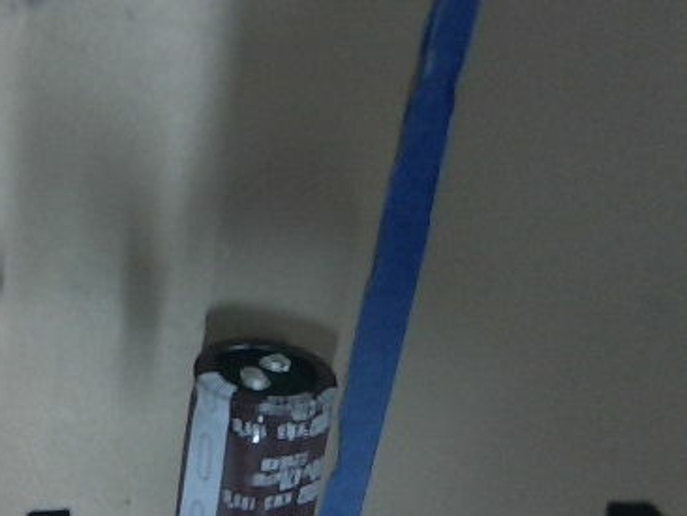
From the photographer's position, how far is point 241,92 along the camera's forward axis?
0.595 feet

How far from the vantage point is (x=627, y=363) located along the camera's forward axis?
0.683ft

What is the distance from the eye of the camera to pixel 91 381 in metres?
0.20

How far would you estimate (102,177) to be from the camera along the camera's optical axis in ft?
0.61

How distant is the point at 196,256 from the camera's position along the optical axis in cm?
19.3

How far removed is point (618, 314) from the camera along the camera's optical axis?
0.20 m

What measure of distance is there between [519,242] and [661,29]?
0.174 feet

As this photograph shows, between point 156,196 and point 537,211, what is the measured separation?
3.29 inches

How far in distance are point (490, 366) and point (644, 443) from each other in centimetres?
4.3

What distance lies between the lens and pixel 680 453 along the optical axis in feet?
0.71

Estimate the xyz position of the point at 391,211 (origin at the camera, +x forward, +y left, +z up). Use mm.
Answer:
(192, -10, 10)

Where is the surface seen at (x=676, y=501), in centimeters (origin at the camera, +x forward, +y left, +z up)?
(22.2, -8.0, -5.9)

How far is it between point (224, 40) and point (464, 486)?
12.1 cm

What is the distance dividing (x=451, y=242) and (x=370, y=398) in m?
0.04

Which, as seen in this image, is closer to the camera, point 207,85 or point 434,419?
point 207,85

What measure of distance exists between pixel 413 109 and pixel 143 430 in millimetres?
99

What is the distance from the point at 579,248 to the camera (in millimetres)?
198

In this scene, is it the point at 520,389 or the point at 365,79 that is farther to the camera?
the point at 520,389

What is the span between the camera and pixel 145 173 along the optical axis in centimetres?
18.6

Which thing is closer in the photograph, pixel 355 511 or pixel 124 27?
pixel 124 27

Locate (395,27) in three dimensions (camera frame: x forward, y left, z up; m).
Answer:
(0.179, -0.011, 0.048)
